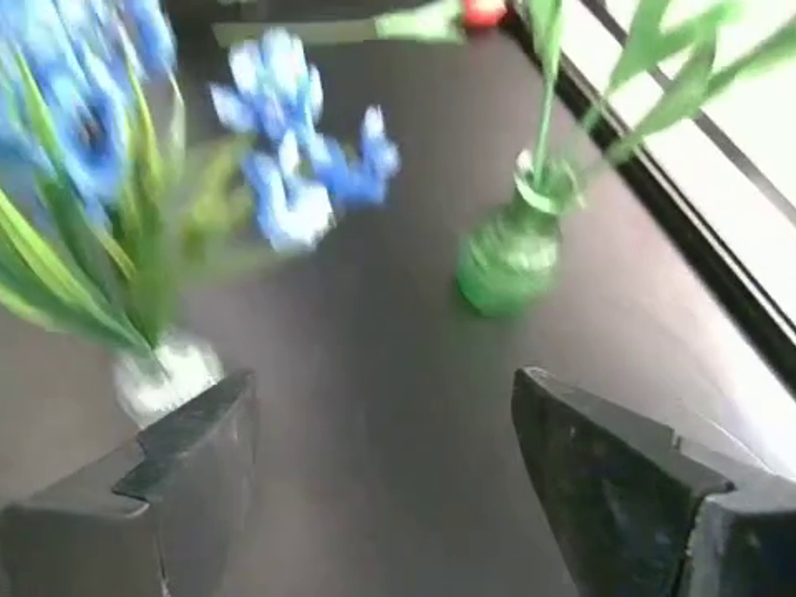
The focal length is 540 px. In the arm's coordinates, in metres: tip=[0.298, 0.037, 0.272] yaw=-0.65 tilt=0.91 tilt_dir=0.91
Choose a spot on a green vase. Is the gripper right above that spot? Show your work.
Green vase: pixel (511, 249)
Where the gripper would land: (355, 557)
Error right in the picture ~ 0.108 m
Error up in the picture ~ 0.185 m
Picture right, in the arm's axes = (cos(yaw), sin(yaw)) = (cos(-0.65), sin(-0.65)) = (0.796, -0.605)
Picture up, in the arm's axes = (-sin(yaw), cos(yaw)) = (0.605, 0.796)
Move = error right * picture right + error up * picture up = 0.108 * (0.796, -0.605) + 0.185 * (0.605, 0.796) = (0.198, 0.082) m
New position = tip + move = (0.298, 0.037) + (0.198, 0.082) = (0.496, 0.119) m
Distance to move = sqrt(0.198**2 + 0.082**2) = 0.214 m
Lined up (within 0.02 m)? 0.214 >= 0.02, so no
